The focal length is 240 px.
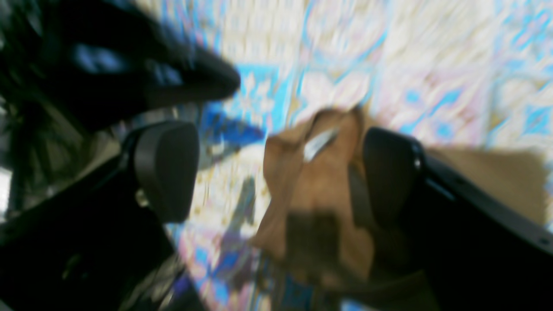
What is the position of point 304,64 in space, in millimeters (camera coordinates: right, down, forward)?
(28, -94, 241)

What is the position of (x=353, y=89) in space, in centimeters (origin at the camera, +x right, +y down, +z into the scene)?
(7.4, -6.5, 22.9)

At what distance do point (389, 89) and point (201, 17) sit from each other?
22.2cm

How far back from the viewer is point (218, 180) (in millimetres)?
250

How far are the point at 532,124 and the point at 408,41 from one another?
0.125m

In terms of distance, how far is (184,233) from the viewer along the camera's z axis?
252 millimetres

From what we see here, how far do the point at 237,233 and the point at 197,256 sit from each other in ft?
0.166

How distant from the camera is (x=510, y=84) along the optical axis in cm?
20.1

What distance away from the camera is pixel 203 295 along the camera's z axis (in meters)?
0.240

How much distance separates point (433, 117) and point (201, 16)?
268mm

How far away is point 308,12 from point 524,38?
0.633 feet

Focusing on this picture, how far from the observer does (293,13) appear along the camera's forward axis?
0.815ft

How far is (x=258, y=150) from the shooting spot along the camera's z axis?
24.4 centimetres

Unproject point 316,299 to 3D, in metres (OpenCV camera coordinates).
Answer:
(0.037, 0.131, 0.216)

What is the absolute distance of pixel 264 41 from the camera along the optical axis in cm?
25.3

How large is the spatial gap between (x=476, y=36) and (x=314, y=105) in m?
0.155

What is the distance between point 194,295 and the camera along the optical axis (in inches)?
9.49

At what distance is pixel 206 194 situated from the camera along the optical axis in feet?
0.825
